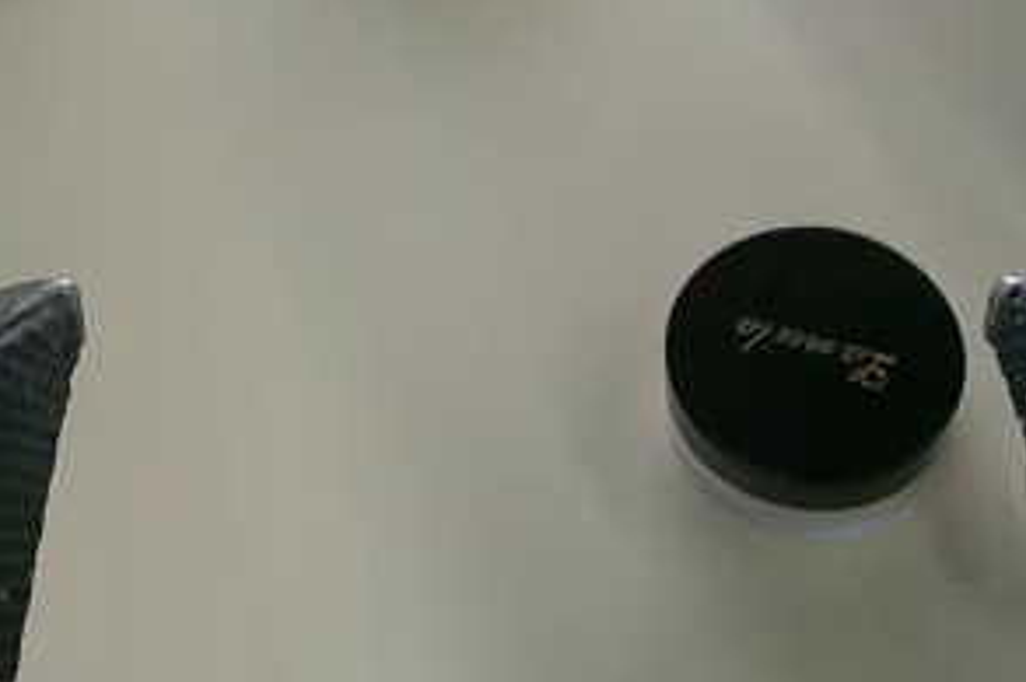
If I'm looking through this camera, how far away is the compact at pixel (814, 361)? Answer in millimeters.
245

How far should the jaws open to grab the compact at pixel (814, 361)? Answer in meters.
0.051

